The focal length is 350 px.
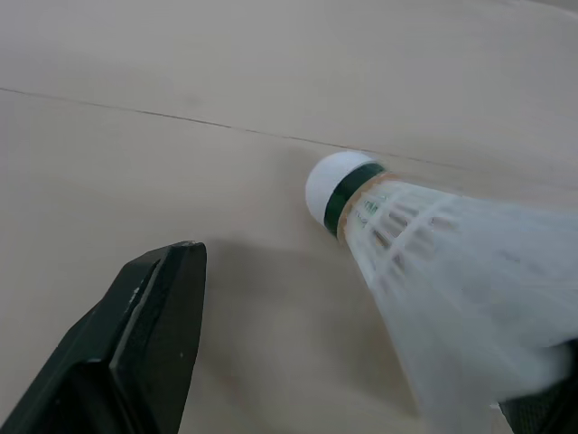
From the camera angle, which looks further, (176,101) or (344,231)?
(176,101)

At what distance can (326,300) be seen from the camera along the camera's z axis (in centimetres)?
10.0

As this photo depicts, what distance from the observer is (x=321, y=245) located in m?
0.109

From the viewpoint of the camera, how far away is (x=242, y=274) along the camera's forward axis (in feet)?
0.336

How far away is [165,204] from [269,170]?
3.6cm

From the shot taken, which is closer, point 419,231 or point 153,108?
point 419,231

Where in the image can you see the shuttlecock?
(424, 272)

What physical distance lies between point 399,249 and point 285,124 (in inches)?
2.88

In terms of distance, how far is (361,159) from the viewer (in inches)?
4.07

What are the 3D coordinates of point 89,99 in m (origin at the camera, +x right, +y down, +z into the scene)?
(-0.077, -0.045, 0.137)

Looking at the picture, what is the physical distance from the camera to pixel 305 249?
4.25 inches

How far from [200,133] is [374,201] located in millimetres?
71

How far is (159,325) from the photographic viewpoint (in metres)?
0.064

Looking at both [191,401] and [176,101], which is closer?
[191,401]

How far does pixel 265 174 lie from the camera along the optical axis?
121 mm

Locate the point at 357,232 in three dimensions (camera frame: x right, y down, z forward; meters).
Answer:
(0.017, 0.004, 0.092)

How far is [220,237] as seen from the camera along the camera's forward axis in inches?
4.26
